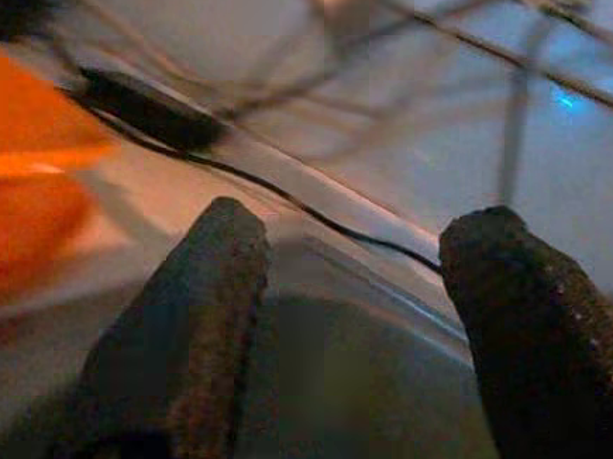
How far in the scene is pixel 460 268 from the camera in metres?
0.096

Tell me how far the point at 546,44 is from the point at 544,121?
6.0 cm

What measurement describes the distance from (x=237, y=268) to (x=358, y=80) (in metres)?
0.420

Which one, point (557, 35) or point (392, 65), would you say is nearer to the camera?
point (557, 35)

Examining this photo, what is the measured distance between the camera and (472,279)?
0.298 feet

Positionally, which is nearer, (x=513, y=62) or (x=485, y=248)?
(x=485, y=248)

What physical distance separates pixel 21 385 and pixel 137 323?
0.499 feet

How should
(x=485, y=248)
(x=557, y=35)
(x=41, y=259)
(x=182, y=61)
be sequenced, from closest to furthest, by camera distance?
(x=485, y=248)
(x=41, y=259)
(x=557, y=35)
(x=182, y=61)

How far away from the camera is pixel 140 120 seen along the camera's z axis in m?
0.504

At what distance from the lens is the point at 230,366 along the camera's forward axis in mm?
67

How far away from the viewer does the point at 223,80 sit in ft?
1.735

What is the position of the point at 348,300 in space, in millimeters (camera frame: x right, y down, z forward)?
(29, 48, 390)

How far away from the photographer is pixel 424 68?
17.75 inches

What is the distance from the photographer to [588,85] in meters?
0.388

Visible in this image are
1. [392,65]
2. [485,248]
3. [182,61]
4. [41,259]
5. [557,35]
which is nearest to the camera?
[485,248]

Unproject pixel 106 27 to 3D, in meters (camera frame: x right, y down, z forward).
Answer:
(-0.211, -0.213, 0.580)

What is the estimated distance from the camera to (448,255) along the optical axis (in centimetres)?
10.3

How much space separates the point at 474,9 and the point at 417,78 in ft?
0.230

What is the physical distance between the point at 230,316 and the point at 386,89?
42.4 centimetres

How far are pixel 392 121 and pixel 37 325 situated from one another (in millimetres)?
333

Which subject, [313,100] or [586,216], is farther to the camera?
[313,100]

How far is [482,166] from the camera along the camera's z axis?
0.446 m

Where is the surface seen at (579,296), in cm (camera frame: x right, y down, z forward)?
(3.5, 0.9, 7.1)
